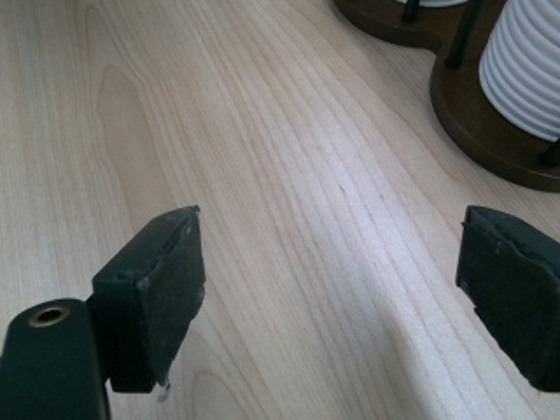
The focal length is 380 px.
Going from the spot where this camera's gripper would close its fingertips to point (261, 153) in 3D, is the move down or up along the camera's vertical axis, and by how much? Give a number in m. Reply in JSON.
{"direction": "up", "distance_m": 0.033}

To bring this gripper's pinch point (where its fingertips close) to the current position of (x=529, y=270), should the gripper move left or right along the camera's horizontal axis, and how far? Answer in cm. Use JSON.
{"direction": "right", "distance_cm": 3.2}

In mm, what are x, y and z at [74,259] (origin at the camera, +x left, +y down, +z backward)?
(87, 21, -166)

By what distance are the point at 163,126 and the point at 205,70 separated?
41 millimetres

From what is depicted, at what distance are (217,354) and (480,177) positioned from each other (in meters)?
0.133

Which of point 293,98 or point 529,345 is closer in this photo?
point 529,345

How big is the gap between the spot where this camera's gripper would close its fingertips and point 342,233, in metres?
0.049

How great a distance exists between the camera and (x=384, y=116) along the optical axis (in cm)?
18.5

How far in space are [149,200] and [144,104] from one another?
0.194 ft

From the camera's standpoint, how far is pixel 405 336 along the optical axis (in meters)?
0.138

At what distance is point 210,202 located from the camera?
0.565 ft

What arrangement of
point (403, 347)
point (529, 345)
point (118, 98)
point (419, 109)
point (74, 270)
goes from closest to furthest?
point (529, 345) → point (403, 347) → point (74, 270) → point (419, 109) → point (118, 98)

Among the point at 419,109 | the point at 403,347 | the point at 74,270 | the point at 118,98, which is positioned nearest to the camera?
the point at 403,347

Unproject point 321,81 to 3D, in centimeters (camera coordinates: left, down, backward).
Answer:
(-2.2, -6.8, -19.8)

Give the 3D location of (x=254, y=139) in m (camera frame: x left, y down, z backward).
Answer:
(0.012, -0.034, -0.186)

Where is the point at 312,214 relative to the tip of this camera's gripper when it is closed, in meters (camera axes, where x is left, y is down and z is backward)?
(0.001, -0.005, -0.053)

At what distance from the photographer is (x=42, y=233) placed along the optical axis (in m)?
0.174

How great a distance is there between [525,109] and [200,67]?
162 millimetres

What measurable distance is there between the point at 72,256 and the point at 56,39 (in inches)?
5.74

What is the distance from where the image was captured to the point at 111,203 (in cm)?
17.7

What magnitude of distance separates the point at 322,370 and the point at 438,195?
0.288ft

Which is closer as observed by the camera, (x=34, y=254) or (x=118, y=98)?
(x=34, y=254)

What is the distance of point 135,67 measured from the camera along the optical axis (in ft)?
0.708

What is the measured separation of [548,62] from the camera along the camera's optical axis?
13.3 cm

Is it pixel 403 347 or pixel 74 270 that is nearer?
pixel 403 347

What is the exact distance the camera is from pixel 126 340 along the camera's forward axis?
63mm

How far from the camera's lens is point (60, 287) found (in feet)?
0.528
